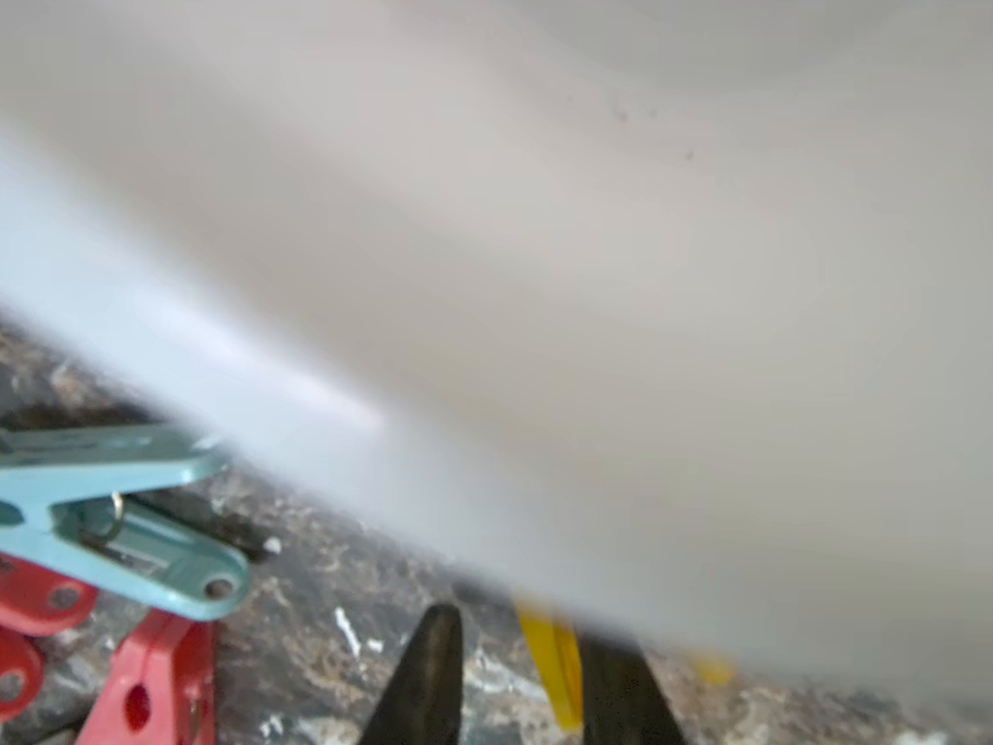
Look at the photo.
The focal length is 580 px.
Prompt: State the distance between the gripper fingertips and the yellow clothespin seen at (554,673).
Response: 0.7 cm, roughly.

